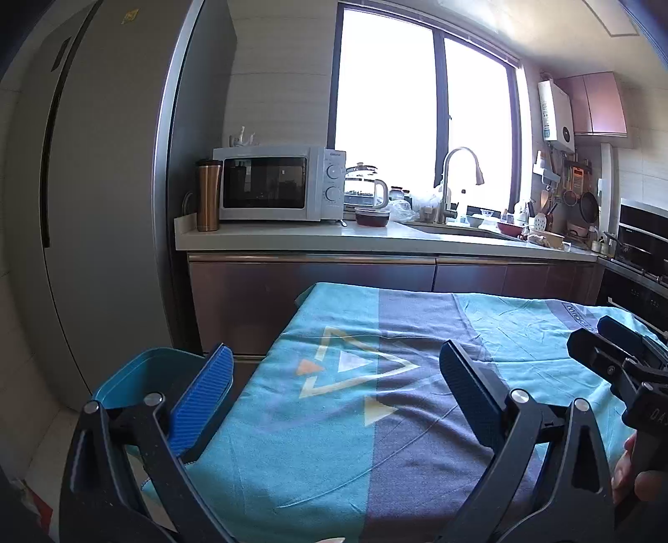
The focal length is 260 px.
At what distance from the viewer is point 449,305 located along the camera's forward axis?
1.519ft

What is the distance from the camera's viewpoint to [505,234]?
3.732 ft

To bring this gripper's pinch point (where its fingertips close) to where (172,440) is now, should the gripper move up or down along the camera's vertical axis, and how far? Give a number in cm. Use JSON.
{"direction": "down", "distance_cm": 1.7}

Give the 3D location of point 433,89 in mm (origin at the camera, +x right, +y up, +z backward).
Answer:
(590, 1092, -1189)

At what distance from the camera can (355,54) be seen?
3.489 ft

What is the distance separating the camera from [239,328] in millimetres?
683

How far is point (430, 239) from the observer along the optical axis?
71.3 cm

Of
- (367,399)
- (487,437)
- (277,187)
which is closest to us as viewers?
(487,437)

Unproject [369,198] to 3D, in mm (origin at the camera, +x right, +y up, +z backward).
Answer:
(145, 312, -1075)

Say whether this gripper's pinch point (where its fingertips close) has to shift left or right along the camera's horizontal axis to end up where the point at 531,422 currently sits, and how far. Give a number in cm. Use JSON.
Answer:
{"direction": "right", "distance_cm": 5.6}

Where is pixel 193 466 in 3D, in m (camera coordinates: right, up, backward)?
(-0.112, -0.154, -0.134)

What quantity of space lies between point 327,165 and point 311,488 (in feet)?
2.691

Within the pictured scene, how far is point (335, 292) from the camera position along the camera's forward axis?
0.496 metres

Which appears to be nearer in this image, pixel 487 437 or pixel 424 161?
pixel 487 437

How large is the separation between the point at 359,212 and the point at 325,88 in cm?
68.1

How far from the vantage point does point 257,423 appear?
0.192m

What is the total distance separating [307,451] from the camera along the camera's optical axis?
171 mm

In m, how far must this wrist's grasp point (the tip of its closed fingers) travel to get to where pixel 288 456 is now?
0.125

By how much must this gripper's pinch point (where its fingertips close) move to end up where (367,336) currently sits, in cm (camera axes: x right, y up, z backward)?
(4.4, -5.7, -21.9)

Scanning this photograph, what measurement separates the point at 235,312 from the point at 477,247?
76.7 centimetres

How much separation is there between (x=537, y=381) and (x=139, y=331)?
0.849 meters

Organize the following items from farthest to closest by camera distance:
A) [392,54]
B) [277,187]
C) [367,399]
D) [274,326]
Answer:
[392,54], [277,187], [274,326], [367,399]

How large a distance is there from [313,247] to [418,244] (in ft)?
0.970

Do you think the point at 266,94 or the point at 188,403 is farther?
the point at 266,94

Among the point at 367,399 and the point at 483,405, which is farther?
the point at 367,399

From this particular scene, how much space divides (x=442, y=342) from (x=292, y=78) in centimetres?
124.1

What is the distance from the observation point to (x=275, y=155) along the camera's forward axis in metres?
0.732
